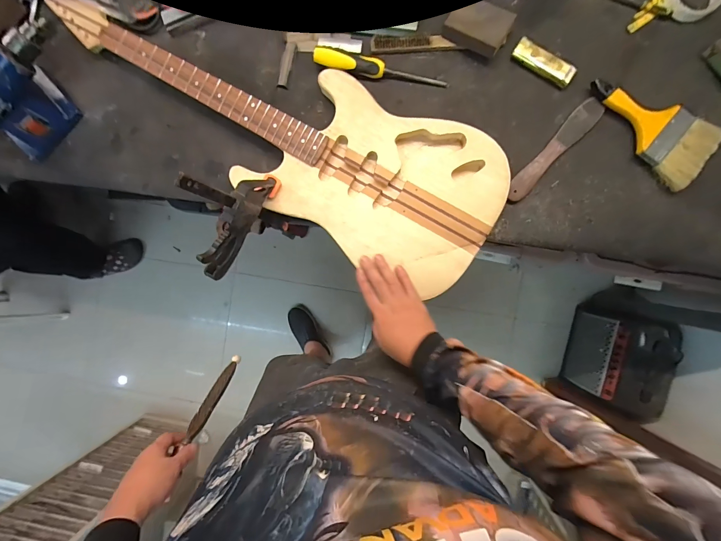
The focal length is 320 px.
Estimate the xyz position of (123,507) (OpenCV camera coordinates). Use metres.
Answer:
(-0.325, 0.324, 0.443)

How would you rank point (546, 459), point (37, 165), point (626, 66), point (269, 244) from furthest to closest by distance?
1. point (269, 244)
2. point (37, 165)
3. point (626, 66)
4. point (546, 459)

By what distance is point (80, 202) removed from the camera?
4.552ft

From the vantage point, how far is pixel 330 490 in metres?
0.234

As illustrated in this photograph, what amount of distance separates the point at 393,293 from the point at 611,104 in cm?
48.8

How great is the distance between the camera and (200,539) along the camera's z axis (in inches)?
8.72

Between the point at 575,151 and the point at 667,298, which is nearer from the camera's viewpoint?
the point at 575,151

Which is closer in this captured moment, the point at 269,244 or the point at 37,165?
the point at 37,165

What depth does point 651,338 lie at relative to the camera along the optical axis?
1.014m

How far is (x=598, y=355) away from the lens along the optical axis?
113.1cm

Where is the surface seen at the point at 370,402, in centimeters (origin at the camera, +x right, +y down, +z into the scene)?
(1.1, 14.5, 35.5)

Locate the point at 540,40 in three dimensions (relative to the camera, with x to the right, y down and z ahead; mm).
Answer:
(311, -398, 559)

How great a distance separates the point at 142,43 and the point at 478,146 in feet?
2.094

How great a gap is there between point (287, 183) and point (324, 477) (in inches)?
18.50

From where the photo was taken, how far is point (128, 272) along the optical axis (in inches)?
58.27

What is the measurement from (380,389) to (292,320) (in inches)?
39.41

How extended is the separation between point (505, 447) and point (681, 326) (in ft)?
3.465

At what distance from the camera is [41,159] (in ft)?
2.115

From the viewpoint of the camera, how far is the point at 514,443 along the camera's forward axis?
14.40 inches

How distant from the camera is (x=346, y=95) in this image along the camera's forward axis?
55.8 centimetres

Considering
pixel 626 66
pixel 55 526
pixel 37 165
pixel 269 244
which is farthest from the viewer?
pixel 269 244

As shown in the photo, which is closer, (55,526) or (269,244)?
(55,526)

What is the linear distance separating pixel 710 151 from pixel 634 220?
0.472 feet
